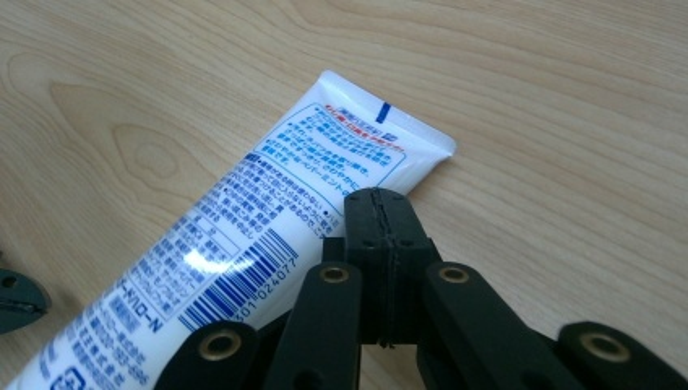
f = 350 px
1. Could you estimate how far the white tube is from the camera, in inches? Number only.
3.8
